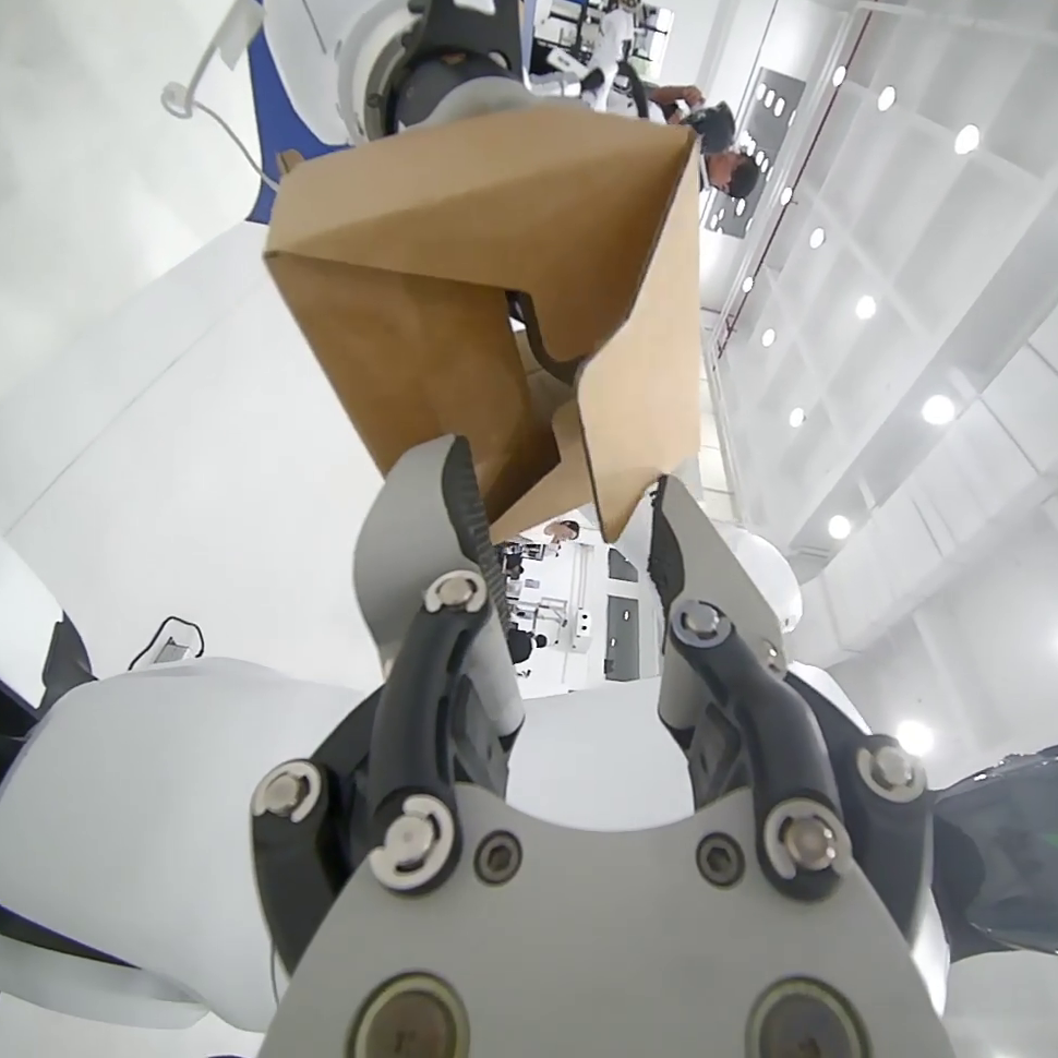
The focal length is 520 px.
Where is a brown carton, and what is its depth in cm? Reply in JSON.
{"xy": [401, 243], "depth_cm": 8.9}
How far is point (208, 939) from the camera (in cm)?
26.9
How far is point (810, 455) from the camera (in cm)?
709.6
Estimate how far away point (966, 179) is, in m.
5.249
